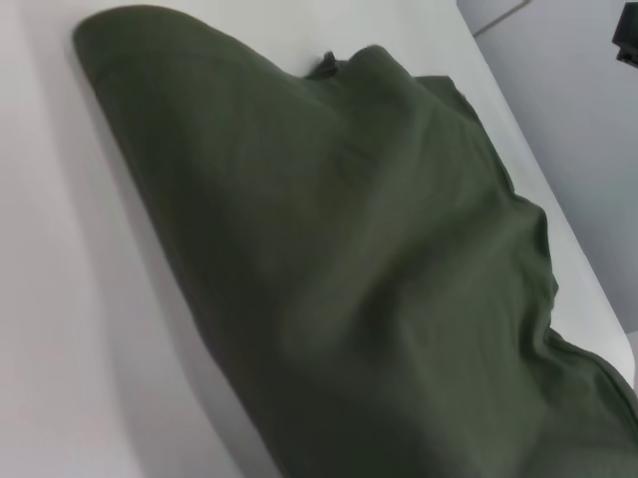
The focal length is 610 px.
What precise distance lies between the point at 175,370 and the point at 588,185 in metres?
0.651

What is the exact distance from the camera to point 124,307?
18.0 cm

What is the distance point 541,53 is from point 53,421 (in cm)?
69.2

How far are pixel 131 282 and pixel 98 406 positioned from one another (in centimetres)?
3.9

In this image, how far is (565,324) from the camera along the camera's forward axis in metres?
0.510

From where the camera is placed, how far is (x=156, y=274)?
19.4 cm

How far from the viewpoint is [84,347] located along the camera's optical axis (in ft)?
0.544

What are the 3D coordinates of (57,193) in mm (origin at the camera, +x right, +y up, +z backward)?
(-74, 15, -178)

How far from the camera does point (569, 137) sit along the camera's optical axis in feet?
2.341

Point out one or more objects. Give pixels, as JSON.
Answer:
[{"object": "shirt", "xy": [379, 280]}]

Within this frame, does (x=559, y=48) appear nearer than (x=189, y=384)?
No

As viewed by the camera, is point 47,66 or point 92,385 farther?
point 47,66

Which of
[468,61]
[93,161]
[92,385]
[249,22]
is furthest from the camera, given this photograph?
[468,61]

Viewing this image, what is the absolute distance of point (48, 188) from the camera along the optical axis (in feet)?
0.577

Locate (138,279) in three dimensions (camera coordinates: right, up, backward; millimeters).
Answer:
(-54, -11, -188)

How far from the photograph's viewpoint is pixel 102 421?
0.162 metres

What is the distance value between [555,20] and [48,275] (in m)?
0.674

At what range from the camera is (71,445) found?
15.3cm
